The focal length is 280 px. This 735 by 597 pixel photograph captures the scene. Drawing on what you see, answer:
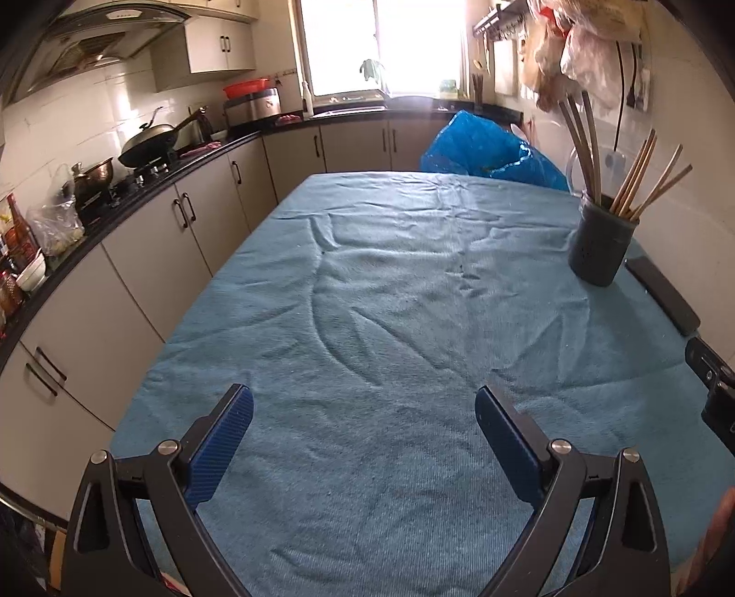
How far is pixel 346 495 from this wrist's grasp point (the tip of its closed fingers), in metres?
0.087

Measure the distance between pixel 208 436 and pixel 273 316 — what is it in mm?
209

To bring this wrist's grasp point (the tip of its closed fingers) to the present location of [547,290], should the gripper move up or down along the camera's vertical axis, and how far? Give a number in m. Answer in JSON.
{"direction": "up", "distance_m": 0.055}

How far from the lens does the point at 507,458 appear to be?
0.252ft

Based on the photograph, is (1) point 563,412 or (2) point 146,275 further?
(2) point 146,275

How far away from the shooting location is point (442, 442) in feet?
0.567

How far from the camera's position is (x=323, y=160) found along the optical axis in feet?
4.683

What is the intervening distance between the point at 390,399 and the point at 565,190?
80.6cm

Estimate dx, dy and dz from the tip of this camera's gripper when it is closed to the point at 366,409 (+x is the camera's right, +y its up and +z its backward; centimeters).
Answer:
(0.1, -4.0, -6.6)

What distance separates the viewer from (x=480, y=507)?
0.134 metres

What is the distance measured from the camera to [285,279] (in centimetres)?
31.6

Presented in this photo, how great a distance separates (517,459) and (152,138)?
1.396 m

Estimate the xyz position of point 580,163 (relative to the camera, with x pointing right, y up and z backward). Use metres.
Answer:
(0.246, 0.165, -0.220)

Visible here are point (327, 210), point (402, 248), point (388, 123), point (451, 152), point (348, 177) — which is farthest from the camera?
point (388, 123)

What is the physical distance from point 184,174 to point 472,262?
3.619ft

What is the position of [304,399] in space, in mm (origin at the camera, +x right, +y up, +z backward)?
(-47, -71, -206)

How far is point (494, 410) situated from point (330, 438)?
0.127m

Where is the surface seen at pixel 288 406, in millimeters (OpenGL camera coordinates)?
(-59, -75, -202)

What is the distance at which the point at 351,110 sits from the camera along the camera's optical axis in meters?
1.404

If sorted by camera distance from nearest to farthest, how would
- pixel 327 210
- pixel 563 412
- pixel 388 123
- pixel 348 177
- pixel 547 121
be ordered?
pixel 563 412
pixel 327 210
pixel 348 177
pixel 547 121
pixel 388 123

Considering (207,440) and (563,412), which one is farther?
(563,412)

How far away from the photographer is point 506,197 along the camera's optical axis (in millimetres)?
460

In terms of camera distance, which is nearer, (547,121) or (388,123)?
(547,121)

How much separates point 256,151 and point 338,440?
161.7 centimetres

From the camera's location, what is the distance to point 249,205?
1.359 meters

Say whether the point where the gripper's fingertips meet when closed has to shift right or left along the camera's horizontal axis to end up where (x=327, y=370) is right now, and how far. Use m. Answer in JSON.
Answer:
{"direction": "left", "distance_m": 0.030}

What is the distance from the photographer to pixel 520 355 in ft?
0.717
